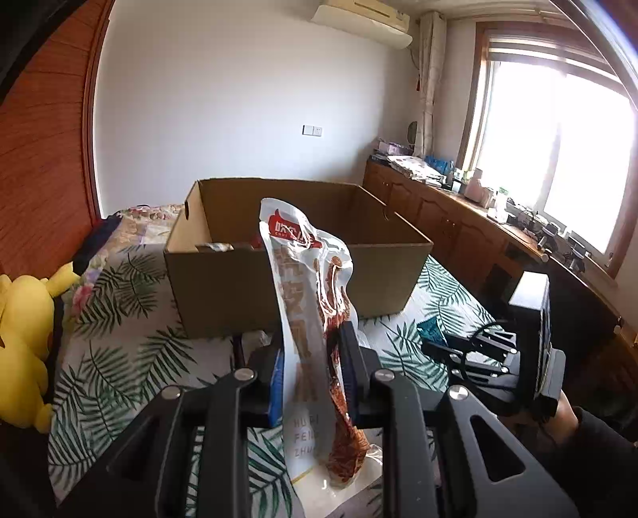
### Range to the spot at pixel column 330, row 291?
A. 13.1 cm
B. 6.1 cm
A.

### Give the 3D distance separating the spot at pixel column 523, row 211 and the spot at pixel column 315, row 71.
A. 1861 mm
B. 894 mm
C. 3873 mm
A.

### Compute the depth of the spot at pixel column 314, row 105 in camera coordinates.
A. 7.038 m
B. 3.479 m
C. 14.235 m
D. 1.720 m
D.

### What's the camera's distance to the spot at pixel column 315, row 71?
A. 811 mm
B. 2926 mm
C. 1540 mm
C.

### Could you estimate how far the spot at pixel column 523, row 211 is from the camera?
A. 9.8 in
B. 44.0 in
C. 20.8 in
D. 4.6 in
B.

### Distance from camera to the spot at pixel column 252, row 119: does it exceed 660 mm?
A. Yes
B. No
A.

